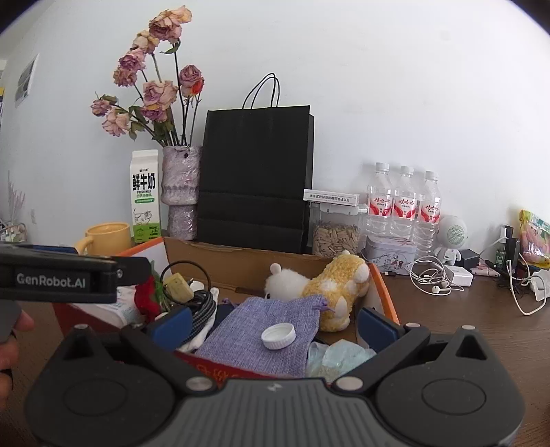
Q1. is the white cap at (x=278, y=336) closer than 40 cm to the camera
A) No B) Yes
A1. B)

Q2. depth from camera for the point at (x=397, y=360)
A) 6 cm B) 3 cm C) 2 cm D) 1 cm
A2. A)

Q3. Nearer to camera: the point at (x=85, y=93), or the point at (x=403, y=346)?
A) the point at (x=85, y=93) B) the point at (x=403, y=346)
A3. B)

